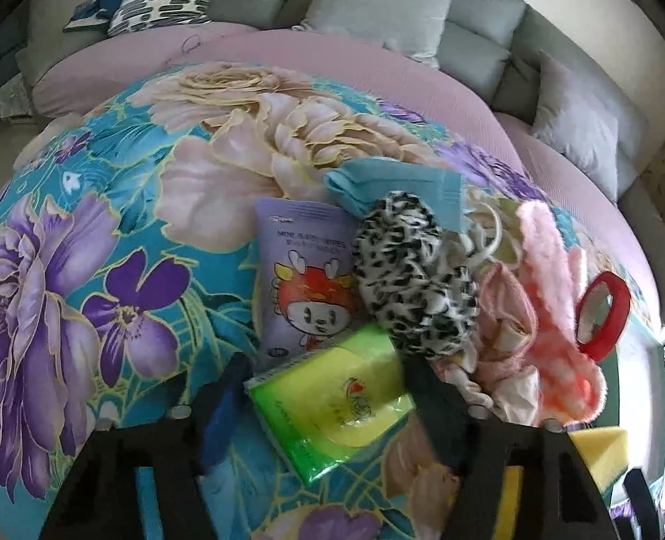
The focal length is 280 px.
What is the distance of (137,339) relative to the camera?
10.5cm

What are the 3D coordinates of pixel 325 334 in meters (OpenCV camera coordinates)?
(-0.003, 0.029, 0.123)

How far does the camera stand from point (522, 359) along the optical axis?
0.119 meters

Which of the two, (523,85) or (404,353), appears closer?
(404,353)

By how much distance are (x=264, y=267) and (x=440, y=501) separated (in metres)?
0.151

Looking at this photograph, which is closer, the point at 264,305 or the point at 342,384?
the point at 342,384

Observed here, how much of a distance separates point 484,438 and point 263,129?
24.0cm

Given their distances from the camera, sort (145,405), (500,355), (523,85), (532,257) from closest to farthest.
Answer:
(145,405) < (500,355) < (532,257) < (523,85)

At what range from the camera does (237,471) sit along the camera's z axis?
8.9 centimetres

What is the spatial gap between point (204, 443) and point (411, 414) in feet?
0.331

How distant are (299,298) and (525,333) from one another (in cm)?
11.2

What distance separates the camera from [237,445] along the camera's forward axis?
96 mm

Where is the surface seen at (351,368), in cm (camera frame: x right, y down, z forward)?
(0.7, 3.7, 10.1)

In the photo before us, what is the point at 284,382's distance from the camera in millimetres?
90

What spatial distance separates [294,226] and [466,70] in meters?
0.889

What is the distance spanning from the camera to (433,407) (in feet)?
0.260

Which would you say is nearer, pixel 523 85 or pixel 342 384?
pixel 342 384

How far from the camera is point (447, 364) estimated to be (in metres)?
0.122

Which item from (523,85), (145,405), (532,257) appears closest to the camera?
(145,405)

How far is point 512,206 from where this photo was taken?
175 millimetres

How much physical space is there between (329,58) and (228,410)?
1.747ft

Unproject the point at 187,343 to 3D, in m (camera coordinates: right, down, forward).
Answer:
(-0.067, 0.033, 0.113)

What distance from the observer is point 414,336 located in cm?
10.7
